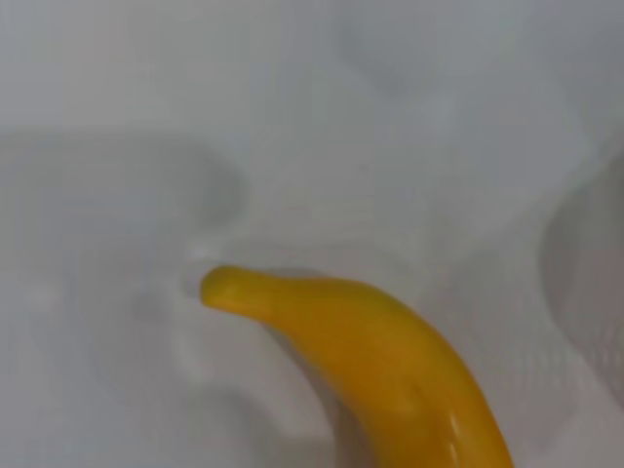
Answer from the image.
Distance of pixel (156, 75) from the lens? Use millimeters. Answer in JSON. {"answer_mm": 197}
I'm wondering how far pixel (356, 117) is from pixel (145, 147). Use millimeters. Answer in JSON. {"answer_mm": 72}
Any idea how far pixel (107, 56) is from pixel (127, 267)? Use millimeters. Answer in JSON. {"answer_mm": 69}
